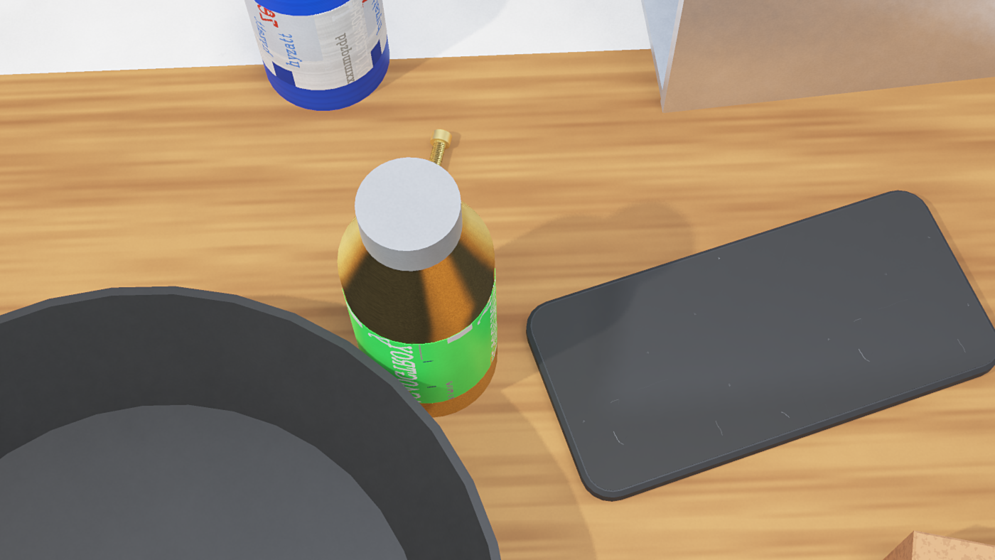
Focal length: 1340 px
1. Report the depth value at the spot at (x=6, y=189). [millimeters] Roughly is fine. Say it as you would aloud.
five hundred twelve millimetres
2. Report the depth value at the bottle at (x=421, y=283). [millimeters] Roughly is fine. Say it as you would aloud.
three hundred eighty-eight millimetres
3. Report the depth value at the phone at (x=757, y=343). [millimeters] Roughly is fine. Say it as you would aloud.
four hundred seventy-two millimetres
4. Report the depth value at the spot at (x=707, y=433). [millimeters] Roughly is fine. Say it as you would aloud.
four hundred fifty-eight millimetres
